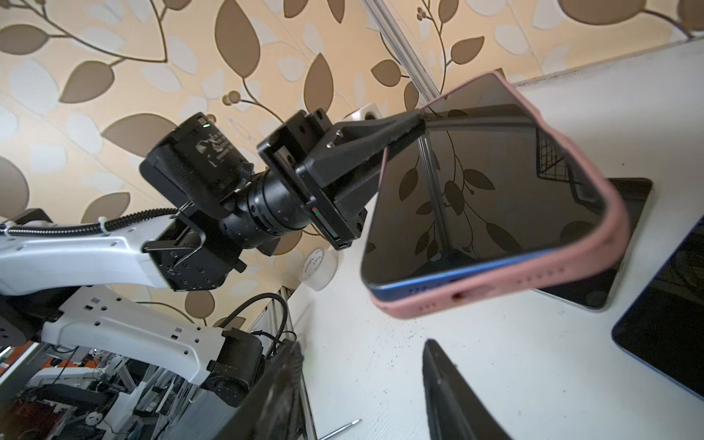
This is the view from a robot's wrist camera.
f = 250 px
**Would a sideways shift to the camera's left take the gripper toward or away from the dark-screened blue phone at x=488, y=198?
Options: away from | toward**
away from

**To slip past the dark-screened blue phone at x=488, y=198 without contact, should the gripper travel along the right or left part of the frame?
Options: left | right**
left

